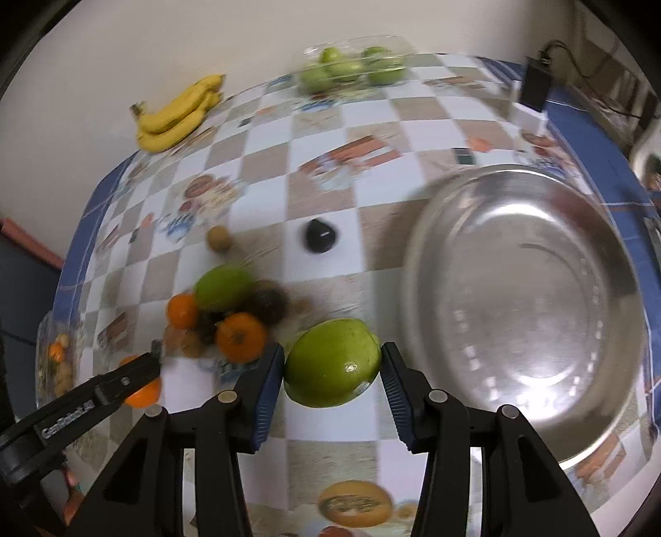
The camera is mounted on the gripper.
Q1. If the dark fig-like fruit at (320, 236) and the green apple were towed in a line straight toward the camera, would the green apple be in front?
A1. yes

Q2. To turn away from the steel bowl at (525, 314), should the wrist camera pan left or right?
A2. left

Q3. Is `depth(the green apple) - depth(the dark fig-like fruit at (320, 236))` positive or negative?
A3. negative

